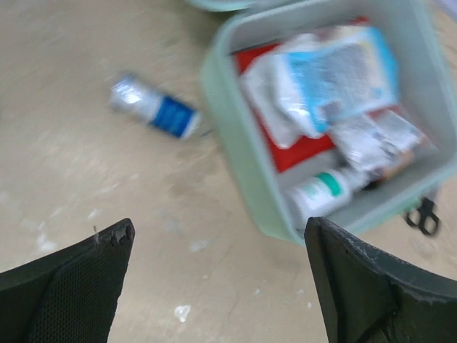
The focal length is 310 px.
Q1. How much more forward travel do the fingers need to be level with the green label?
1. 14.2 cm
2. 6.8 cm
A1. 1

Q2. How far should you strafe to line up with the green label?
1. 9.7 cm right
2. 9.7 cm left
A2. 1

